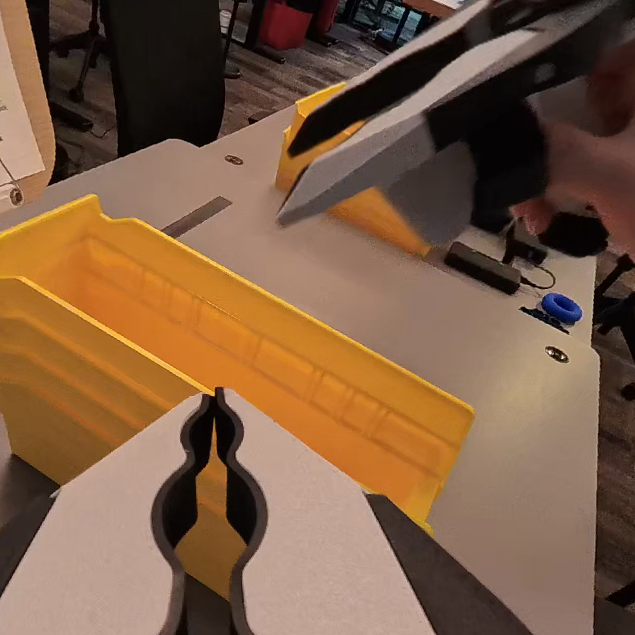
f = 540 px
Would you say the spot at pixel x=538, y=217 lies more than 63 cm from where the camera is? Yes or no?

No.

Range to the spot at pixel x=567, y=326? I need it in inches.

40.2 in.

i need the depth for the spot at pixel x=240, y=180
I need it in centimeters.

93.9 cm.

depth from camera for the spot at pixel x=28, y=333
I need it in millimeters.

294 mm.

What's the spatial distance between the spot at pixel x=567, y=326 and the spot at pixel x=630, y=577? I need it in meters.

1.003 m.

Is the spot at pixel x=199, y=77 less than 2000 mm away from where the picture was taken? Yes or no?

Yes.

